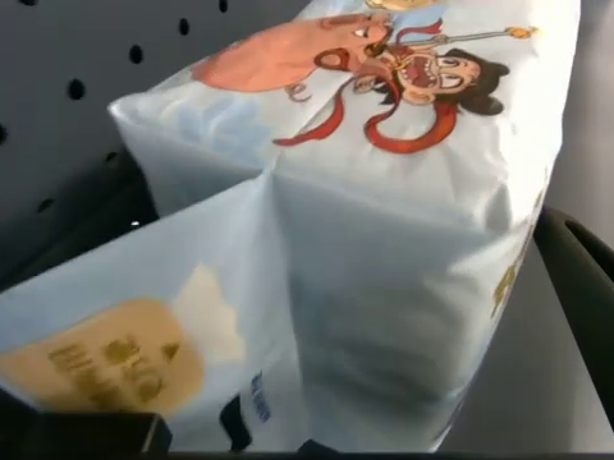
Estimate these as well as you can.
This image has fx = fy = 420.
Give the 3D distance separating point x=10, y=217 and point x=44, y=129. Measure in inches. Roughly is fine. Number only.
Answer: 1
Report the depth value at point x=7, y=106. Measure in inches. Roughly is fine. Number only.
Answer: 4
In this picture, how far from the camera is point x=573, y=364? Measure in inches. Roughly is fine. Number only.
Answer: 6
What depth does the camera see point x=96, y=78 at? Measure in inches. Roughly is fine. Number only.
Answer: 5
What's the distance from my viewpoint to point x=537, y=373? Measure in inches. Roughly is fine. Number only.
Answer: 6
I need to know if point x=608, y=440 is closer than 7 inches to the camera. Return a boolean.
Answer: true
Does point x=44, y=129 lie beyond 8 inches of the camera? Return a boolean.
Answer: false
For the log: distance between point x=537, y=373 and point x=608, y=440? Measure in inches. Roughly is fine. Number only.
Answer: 1
